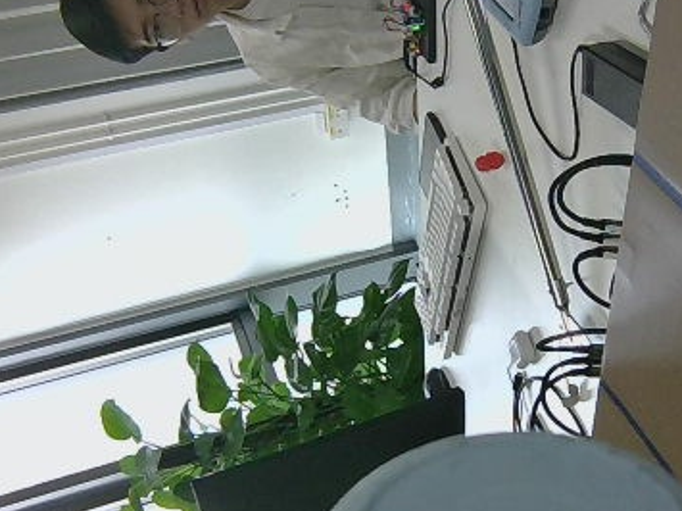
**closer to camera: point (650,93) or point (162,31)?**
point (650,93)

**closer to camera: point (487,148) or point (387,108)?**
point (487,148)

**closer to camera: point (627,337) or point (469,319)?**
point (627,337)

